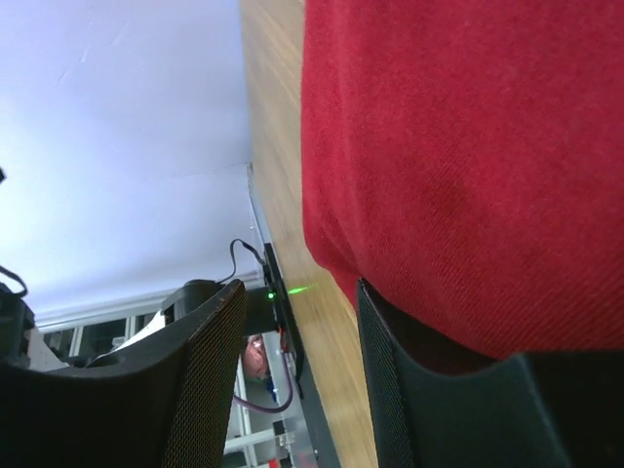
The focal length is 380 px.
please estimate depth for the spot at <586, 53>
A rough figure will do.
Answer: roughly 6 centimetres
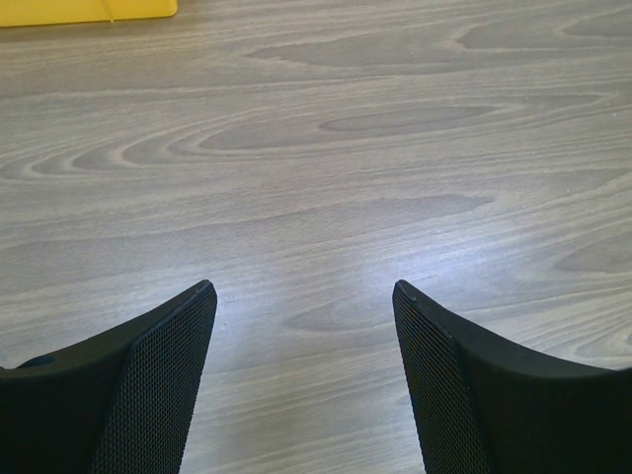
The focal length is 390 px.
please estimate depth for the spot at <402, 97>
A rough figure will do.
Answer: roughly 32 centimetres
